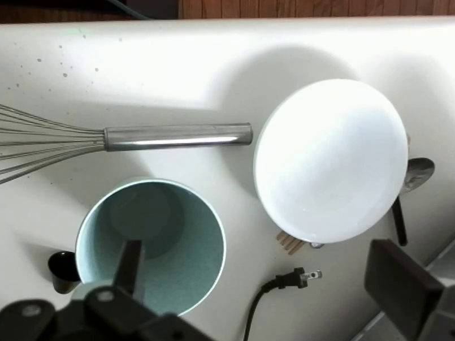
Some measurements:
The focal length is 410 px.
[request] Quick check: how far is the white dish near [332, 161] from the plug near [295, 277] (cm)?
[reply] ~11.5 cm
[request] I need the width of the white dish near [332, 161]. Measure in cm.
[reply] ~13.7 cm
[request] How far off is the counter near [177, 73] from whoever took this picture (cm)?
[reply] ~34.5 cm
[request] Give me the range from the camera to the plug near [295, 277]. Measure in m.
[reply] ~0.397 m
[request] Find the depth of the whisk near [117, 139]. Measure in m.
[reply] ~0.322 m
